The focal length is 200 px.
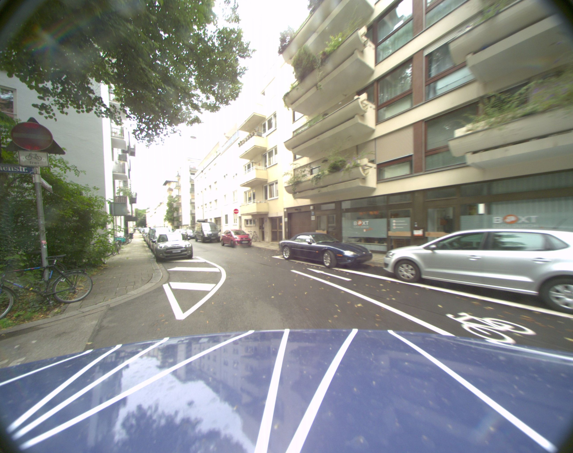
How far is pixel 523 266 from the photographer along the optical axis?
144 inches

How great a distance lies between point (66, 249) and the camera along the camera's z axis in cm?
656

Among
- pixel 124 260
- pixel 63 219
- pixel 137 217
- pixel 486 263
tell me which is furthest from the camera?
pixel 137 217

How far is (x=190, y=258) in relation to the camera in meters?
10.6

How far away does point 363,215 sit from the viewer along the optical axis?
1038cm

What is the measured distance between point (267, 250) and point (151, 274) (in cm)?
776

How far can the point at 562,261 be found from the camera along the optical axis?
11.1 feet

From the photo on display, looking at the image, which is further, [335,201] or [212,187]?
[212,187]

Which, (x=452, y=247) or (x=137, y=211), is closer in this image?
(x=452, y=247)

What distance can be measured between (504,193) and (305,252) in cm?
671

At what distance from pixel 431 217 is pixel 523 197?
8.83 feet

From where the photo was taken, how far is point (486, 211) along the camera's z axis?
261 inches

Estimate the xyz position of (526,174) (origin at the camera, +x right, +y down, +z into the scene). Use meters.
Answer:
(6.88, -1.56, 5.79)

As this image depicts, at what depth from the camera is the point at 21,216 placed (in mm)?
5532

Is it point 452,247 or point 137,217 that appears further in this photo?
point 137,217

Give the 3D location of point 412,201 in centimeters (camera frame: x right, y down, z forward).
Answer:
(519, -112, 834)

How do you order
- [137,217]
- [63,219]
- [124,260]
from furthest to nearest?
[137,217] → [124,260] → [63,219]

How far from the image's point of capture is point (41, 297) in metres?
3.98

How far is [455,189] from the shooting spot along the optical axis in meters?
7.19

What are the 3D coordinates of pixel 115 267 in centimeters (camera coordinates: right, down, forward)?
(-739, 168, 864)

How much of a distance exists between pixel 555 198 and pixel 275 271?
8.33 m

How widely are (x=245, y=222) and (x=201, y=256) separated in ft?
33.8

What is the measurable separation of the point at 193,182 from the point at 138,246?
3605 centimetres
